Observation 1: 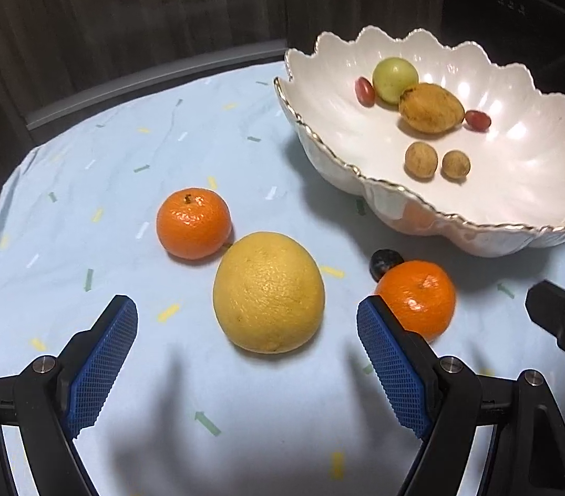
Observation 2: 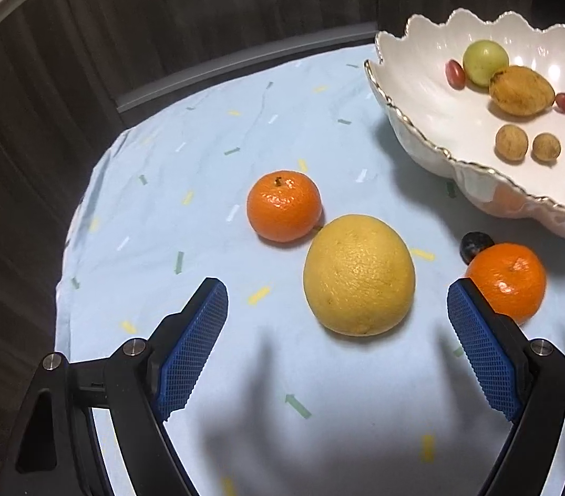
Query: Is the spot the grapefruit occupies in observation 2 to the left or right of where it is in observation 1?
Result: right
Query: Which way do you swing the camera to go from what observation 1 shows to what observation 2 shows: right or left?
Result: left
